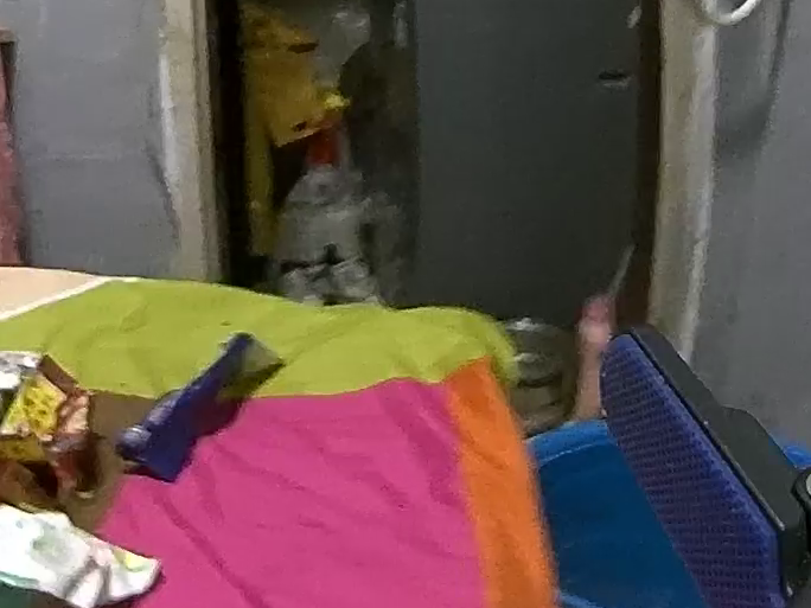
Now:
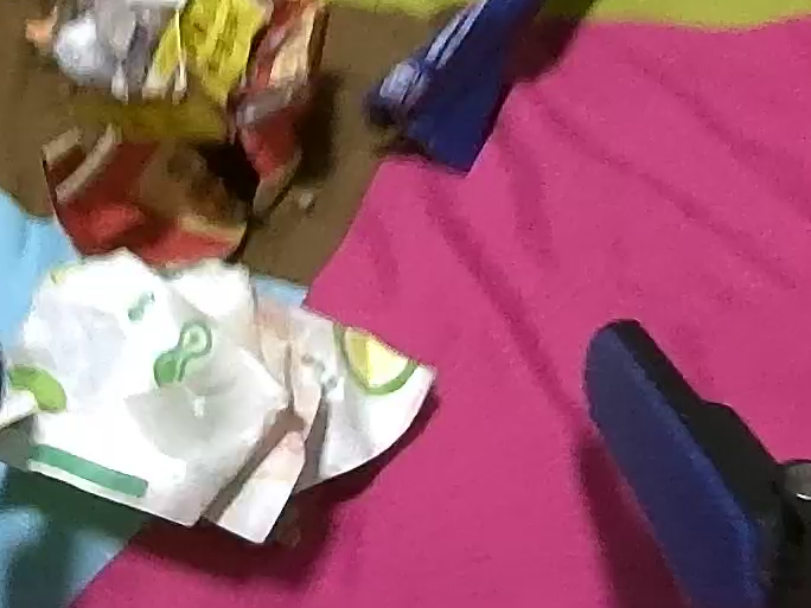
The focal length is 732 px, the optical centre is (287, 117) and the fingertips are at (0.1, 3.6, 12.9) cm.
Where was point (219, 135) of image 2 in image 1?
[41, 458]
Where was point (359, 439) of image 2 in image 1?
[126, 585]
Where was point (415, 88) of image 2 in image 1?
[143, 438]
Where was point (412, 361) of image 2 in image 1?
[148, 558]
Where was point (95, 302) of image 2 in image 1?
out of view
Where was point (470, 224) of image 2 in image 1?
[176, 505]
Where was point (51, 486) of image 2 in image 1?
out of view
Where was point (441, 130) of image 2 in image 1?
[158, 460]
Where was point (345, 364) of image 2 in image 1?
[116, 556]
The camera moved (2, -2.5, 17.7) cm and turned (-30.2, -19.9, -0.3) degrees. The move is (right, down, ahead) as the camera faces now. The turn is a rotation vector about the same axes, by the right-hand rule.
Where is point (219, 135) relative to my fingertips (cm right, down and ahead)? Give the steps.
In image 1: (41, 458)
Lens distortion: too large to triangulate
Estimated depth ≈ 17.8 cm
Right of the camera = (x - centre x) × depth / focal length = (219 - 287) × 17.8 / 732 = -1.7 cm
Down from the camera = (y - centre y) × depth / focal length = (135 - 117) × 17.8 / 732 = 0.4 cm
From the fingertips = (right, down, depth) - fingertips = (-1.7, 0.4, 17.8) - (0.1, 3.6, 12.9) = (-1.8, -3.2, 4.9) cm
Between the fingers? no
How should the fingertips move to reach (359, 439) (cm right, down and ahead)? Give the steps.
In image 1: (126, 585)
Lens distortion: too large to triangulate
Estimated depth ≈ 12.8 cm
Right of the camera ≈ 1.4 cm
Down from the camera ≈ 6.1 cm
From the fingertips = (right, down, depth) - fingertips = (1.4, 6.1, 12.8) - (0.1, 3.6, 12.9) = (1.3, 2.5, -0.1) cm
Between the fingers? no
